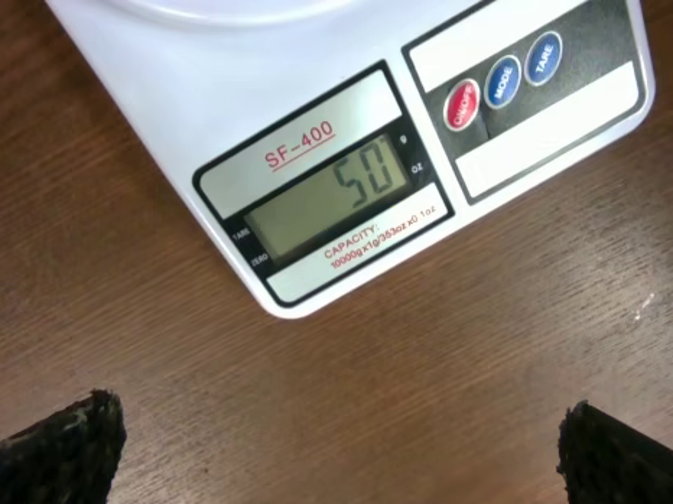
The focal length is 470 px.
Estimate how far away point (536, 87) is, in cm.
14.8
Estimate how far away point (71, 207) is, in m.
0.162
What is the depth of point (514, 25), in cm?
14.0
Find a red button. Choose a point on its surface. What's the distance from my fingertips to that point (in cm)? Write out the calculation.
Where the fingertips would meet: pixel (345, 426), depth ≈ 9.5 cm
Red button: pixel (462, 100), depth ≈ 14.7 cm
Ahead = object depth - fingertip depth = 14.7 - 9.5 = 5.2 cm
Right of the fingertips ≈ 3.6 cm
Down from the fingertips ≈ -8.4 cm
Straight-line distance = √(ahead² + right² + down²) = √(5.2² + 3.6² + (-8.4)²) = 10.5 cm
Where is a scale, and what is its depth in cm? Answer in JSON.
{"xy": [347, 122], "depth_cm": 14.3}
